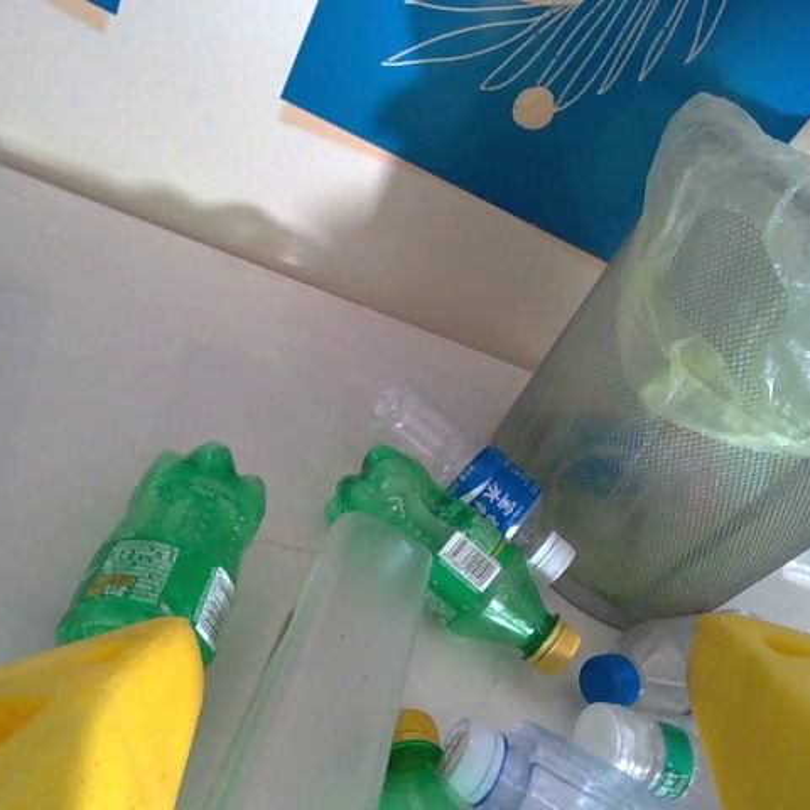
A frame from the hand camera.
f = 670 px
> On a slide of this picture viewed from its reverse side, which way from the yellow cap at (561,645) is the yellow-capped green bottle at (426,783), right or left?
right
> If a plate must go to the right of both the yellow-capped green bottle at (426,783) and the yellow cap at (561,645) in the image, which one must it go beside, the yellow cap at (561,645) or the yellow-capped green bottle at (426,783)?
the yellow cap
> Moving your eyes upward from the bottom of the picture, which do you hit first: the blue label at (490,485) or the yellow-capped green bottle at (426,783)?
the yellow-capped green bottle
